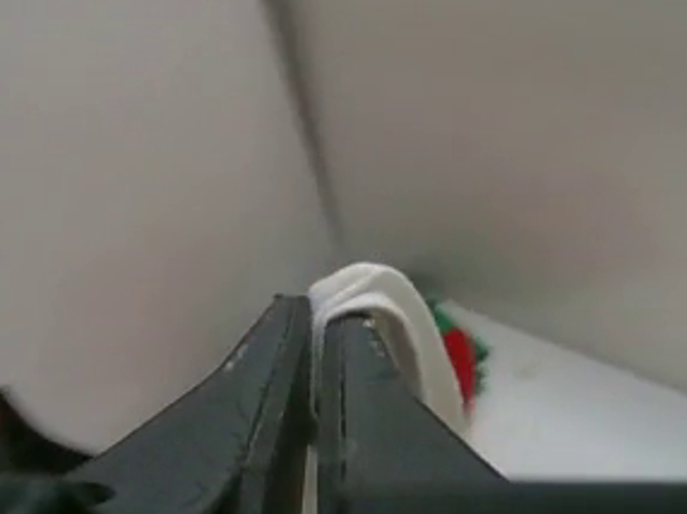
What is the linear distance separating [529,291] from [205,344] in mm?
350

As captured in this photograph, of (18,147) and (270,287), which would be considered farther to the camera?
(270,287)

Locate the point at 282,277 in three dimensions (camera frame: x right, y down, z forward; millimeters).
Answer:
(-69, 22, 1074)

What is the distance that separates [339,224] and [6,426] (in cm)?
63.1

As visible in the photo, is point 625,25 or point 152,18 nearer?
point 625,25

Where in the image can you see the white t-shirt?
(380,308)

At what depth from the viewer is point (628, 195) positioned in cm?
82.3

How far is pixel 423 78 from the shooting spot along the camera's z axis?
90.8cm

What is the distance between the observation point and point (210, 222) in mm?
971

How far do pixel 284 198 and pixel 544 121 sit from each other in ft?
1.062

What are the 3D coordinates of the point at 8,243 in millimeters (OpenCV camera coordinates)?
(-286, -12, 806)

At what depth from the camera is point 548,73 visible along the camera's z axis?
800 millimetres

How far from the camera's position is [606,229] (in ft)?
2.834

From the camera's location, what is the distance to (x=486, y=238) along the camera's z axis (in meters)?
0.992

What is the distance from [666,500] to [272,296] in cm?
103.8

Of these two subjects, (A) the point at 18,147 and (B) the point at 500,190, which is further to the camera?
(B) the point at 500,190

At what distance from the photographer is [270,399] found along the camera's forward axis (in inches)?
4.19

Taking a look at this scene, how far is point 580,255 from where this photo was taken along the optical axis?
909mm
